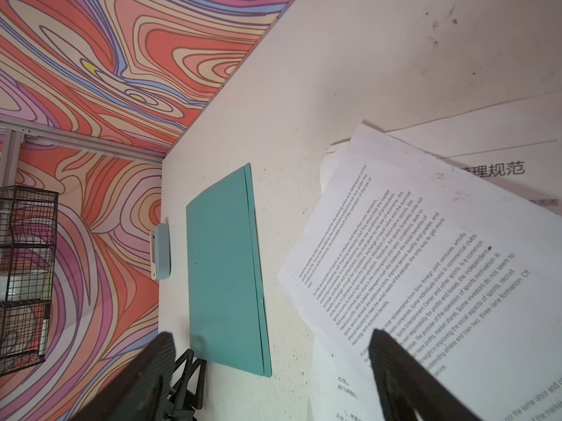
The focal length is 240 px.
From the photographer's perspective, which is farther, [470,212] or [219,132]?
[219,132]

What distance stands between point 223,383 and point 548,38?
1.759 feet

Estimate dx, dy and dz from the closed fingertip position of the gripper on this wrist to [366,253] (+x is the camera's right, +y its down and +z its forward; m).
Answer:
(0.091, -0.010, 0.146)

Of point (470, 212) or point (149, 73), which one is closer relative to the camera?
point (470, 212)

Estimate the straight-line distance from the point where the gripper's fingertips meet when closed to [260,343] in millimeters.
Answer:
286

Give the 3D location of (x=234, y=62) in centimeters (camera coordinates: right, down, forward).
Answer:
(-10.0, -29.3, 49.4)

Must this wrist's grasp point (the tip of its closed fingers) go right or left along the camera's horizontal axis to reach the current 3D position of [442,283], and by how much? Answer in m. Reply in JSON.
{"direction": "right", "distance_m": 0.133}

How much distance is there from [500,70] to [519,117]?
37mm

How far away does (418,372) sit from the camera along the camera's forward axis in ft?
0.23

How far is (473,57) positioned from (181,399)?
0.54m

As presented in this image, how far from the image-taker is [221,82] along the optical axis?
1.780 ft

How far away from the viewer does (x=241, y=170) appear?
42.4cm

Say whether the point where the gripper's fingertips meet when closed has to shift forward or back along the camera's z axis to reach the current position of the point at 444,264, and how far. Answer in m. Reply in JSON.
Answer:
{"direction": "forward", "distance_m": 0.099}

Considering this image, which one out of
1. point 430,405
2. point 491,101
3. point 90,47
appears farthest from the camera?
point 90,47

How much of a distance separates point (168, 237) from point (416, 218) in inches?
25.79

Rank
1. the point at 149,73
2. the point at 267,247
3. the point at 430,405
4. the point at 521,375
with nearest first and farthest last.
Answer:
the point at 430,405, the point at 521,375, the point at 267,247, the point at 149,73

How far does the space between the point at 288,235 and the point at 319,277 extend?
7.0cm

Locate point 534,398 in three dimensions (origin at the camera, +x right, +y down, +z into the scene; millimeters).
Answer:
(156, 108, 154)

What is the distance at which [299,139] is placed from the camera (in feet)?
1.06

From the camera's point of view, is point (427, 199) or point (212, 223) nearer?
point (427, 199)

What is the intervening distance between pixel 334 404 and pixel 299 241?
0.542 feet

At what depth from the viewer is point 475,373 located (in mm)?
174

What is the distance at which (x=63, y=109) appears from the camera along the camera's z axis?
1.942ft

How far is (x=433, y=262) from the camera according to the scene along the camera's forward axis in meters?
0.20

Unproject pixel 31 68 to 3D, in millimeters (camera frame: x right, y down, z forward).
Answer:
(-528, -283, 470)

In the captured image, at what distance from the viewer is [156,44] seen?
0.45 m

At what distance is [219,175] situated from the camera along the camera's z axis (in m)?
0.48
